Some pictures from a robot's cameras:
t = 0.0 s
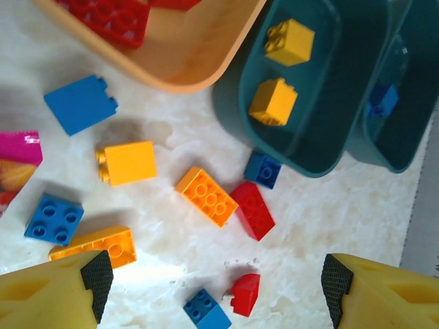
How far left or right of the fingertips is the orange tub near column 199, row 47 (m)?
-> left 0.018 m
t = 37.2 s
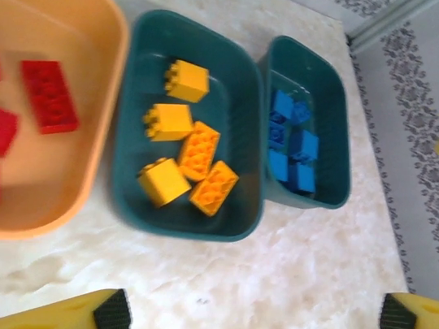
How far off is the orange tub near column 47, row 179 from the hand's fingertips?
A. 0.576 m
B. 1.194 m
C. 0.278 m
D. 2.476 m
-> C
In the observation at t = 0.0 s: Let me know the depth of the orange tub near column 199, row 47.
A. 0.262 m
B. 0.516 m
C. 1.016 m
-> A
